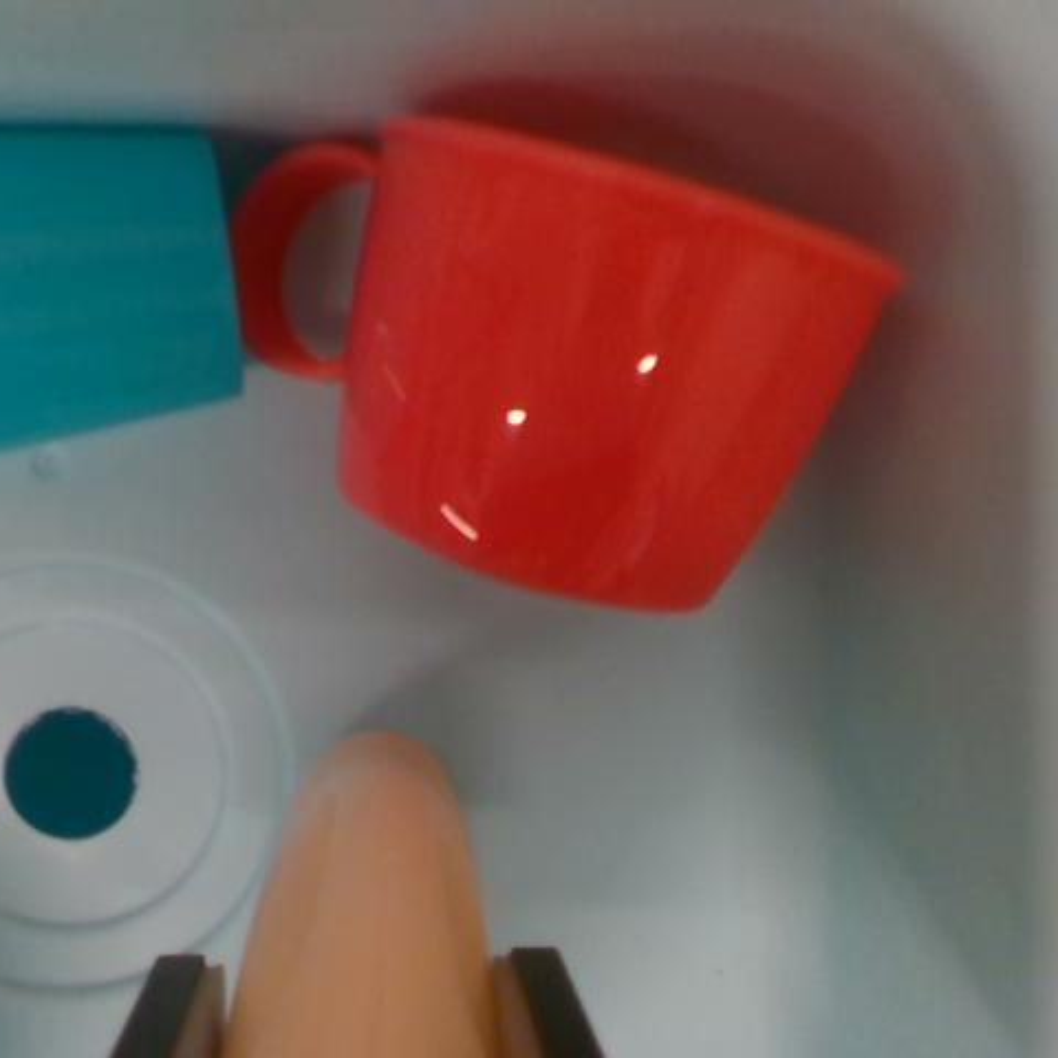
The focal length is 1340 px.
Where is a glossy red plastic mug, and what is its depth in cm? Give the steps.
Pixel: (600, 358)
Endpoints: (458, 561), (599, 157)
Span in the image = sqrt((599 - 458)^2 + (561 - 157)^2) = 428 px
Physical span: about 4.4 cm
Distance from the camera = focal length * physical span / span in the image = 1340 * 4.4 / 428 = 13.8 cm
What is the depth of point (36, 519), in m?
0.180
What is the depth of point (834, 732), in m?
0.171
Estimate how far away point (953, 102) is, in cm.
12.6
